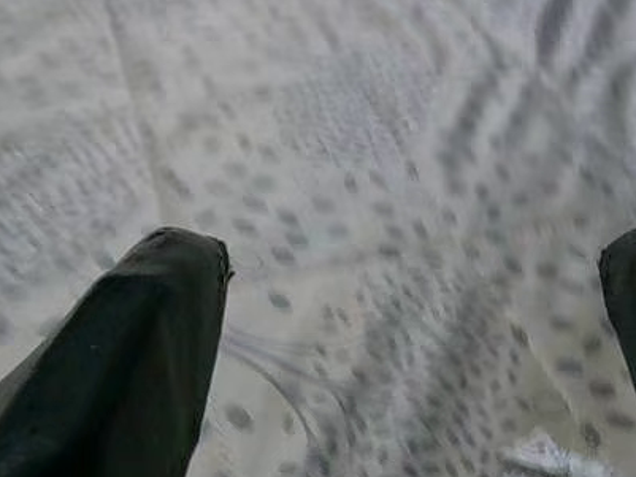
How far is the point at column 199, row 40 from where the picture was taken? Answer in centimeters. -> approximately 31.1 cm
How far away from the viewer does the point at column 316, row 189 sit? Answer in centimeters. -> approximately 24.4 cm
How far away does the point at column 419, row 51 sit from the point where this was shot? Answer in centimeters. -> approximately 32.3 cm
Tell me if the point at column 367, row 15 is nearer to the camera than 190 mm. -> no
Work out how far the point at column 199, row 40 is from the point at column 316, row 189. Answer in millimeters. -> approximately 117 mm
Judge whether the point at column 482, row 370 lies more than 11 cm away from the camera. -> yes
